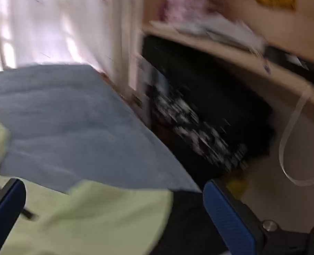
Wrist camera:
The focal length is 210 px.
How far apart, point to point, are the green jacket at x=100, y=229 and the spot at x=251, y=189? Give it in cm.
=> 78.3
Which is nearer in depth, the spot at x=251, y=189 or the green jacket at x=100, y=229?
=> green jacket at x=100, y=229
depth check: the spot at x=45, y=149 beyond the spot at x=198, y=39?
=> No.
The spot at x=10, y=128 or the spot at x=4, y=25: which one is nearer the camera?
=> spot at x=10, y=128
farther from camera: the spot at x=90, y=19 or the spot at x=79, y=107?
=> spot at x=90, y=19
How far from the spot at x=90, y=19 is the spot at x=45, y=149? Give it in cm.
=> 84.3
